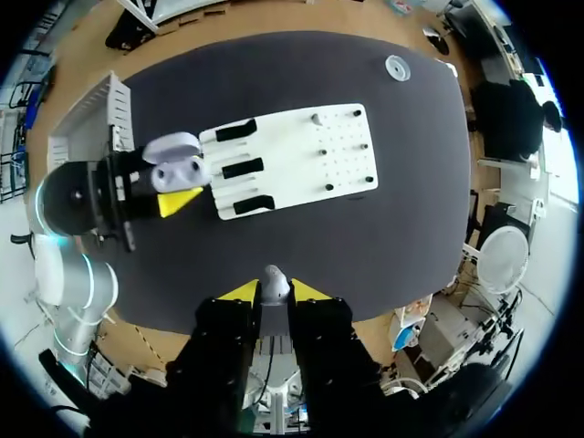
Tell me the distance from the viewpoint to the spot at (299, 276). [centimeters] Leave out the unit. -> 38
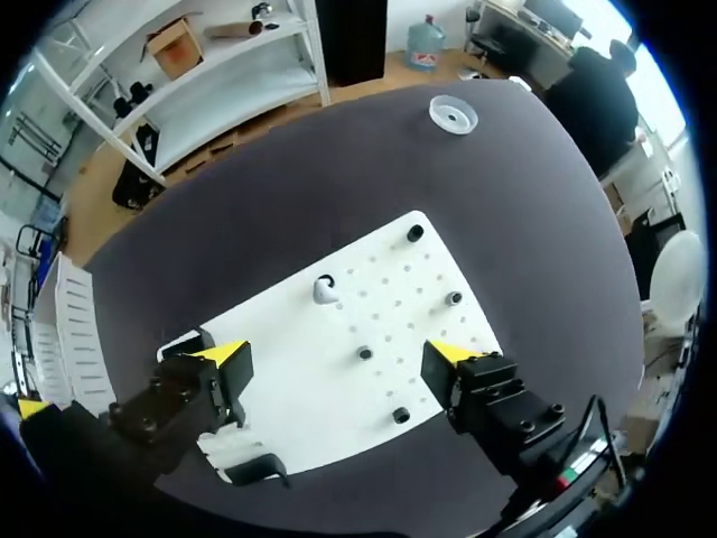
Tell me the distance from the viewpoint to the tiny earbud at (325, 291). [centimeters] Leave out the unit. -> 15
